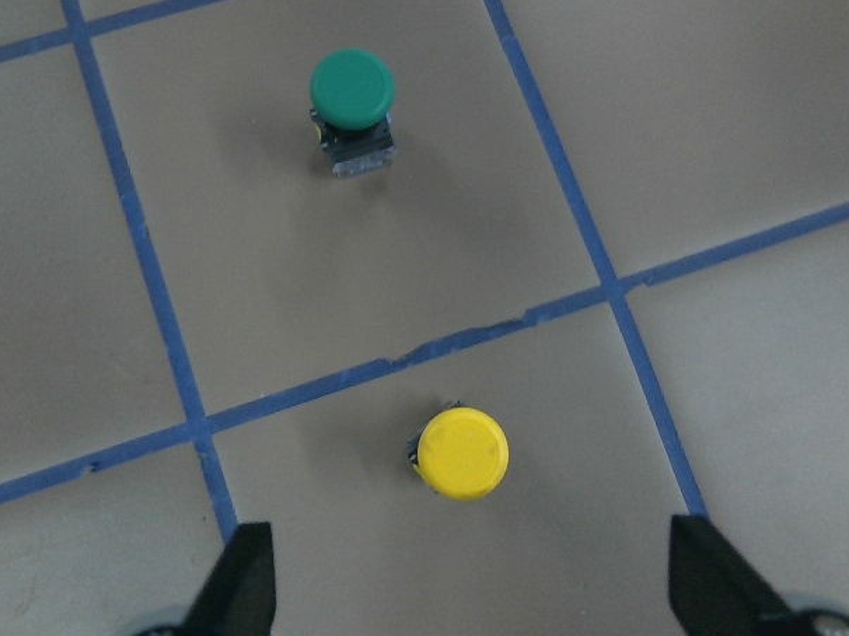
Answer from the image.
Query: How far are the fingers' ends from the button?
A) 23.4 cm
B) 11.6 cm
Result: B)
